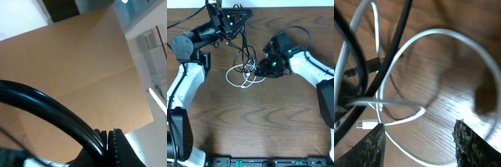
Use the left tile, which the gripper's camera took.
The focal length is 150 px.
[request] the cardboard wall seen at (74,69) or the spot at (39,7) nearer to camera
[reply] The spot at (39,7)
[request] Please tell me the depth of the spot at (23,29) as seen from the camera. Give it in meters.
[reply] 0.874m
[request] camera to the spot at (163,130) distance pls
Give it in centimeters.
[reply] 342.8cm
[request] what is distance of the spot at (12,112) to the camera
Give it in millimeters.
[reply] 908mm
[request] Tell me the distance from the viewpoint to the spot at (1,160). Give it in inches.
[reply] 9.3in
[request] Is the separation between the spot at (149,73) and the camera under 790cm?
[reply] Yes
